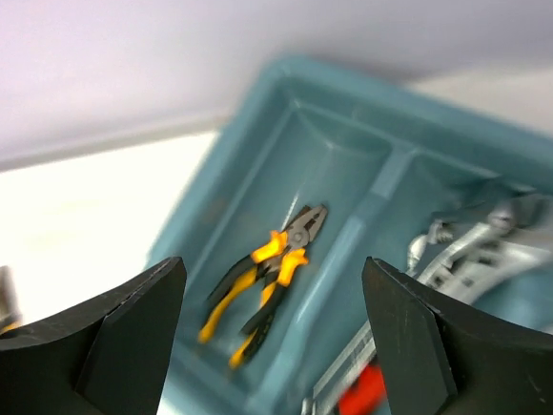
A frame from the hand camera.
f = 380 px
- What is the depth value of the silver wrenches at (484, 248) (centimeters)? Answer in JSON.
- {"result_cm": 28.4}
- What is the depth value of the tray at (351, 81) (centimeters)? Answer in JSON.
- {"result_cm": 32.1}
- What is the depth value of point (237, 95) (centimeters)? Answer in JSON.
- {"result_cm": 42.4}
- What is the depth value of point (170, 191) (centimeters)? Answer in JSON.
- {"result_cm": 45.7}
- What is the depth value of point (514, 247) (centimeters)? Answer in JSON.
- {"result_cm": 27.2}
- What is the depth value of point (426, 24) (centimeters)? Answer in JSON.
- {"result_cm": 33.1}
